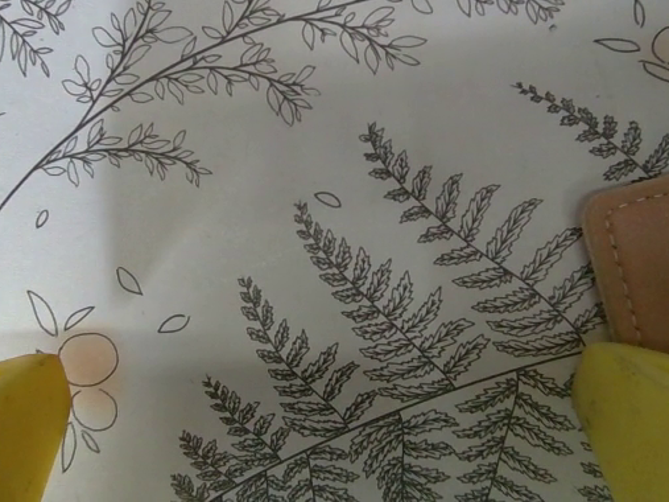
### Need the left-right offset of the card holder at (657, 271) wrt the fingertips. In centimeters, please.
From here, 5.7 cm right.

